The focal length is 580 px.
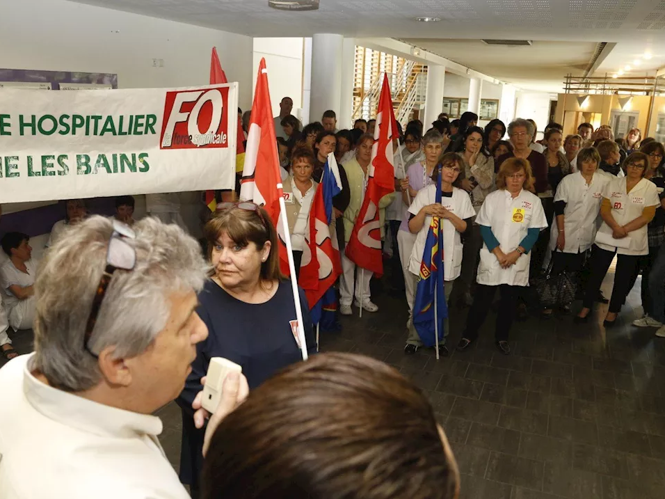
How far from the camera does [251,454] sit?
731mm

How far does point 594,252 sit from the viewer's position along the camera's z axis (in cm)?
613

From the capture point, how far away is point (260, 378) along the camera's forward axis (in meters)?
2.12

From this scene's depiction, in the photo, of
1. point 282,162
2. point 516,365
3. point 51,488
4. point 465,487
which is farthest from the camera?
point 282,162

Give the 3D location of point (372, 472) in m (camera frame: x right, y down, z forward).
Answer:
(0.05, 0.27, 0.70)

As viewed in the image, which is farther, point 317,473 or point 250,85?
point 250,85

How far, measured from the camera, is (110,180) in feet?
15.9

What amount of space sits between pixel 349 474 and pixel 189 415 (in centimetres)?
154

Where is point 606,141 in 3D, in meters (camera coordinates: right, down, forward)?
(2.92, -1.15, 6.28)

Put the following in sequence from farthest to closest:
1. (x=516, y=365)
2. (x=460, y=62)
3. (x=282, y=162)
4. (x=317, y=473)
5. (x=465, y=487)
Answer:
1. (x=460, y=62)
2. (x=282, y=162)
3. (x=516, y=365)
4. (x=465, y=487)
5. (x=317, y=473)

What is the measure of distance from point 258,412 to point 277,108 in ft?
38.2

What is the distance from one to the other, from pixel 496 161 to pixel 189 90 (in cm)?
349

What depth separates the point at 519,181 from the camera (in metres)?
4.89

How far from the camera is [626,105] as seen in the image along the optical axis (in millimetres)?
13132

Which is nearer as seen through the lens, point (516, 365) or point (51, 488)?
point (51, 488)

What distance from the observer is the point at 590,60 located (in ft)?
46.7

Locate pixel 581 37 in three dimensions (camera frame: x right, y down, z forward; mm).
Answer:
(3535, -3003, 8355)

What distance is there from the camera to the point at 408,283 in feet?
17.9

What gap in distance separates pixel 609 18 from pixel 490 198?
3139 mm

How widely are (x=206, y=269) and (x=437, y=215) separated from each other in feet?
12.4

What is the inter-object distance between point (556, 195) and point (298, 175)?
273 centimetres

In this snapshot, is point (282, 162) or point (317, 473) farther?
point (282, 162)

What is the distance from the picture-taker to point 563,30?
7670 millimetres
